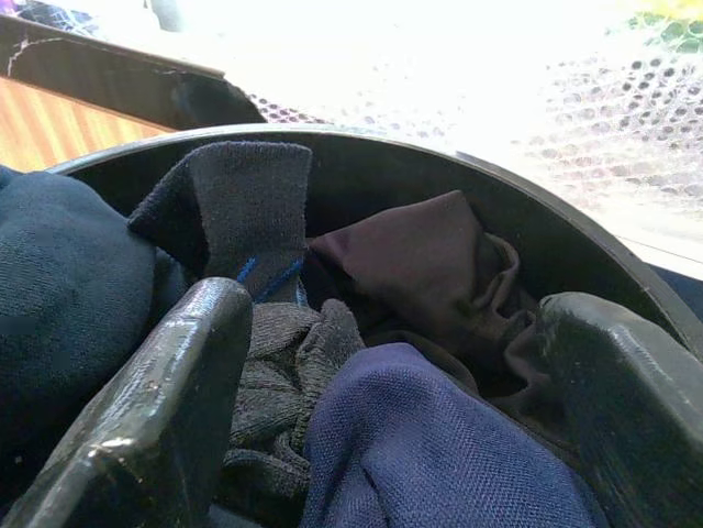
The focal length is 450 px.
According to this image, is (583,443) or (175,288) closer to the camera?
(583,443)

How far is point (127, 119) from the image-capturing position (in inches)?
22.29

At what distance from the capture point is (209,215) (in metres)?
0.165

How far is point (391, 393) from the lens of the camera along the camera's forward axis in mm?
98

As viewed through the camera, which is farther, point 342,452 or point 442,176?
point 442,176

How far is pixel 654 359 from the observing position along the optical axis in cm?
6.8

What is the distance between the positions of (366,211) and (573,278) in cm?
10.5

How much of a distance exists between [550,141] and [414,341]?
0.121m

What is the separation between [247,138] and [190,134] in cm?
2.6

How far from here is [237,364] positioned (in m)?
0.091

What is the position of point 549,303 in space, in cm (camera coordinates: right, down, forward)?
(4.2, 0.9, 9.7)

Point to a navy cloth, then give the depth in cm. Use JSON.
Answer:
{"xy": [428, 463], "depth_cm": 8.5}

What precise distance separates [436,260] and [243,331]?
0.383 ft

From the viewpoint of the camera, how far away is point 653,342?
2.81 inches

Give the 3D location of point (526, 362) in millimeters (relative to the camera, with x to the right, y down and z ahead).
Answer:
(61, 36, 159)

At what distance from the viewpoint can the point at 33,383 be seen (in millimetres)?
101

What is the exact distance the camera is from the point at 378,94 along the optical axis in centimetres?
23.4

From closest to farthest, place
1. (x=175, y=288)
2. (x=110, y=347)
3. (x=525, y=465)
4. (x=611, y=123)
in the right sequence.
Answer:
(x=525, y=465), (x=110, y=347), (x=175, y=288), (x=611, y=123)
